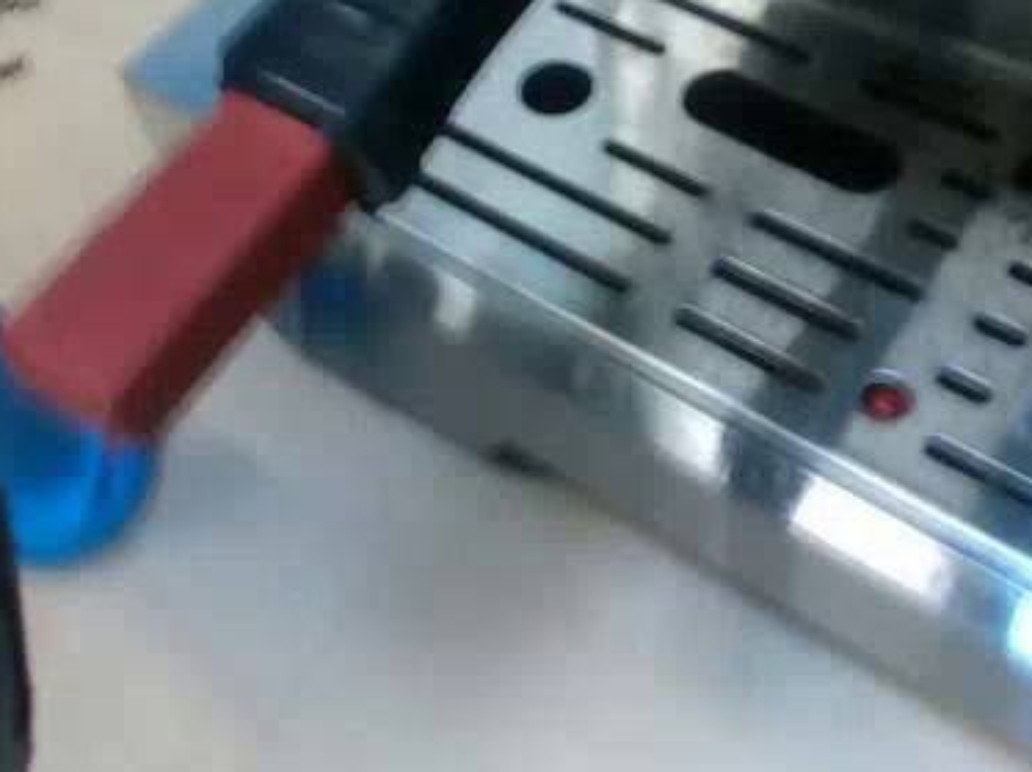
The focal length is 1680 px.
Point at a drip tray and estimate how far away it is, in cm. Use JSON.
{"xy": [862, 312], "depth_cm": 36.5}
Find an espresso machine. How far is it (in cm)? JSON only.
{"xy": [947, 139], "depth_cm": 39.1}
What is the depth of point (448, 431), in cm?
40.8
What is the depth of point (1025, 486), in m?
0.336
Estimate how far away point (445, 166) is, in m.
0.404
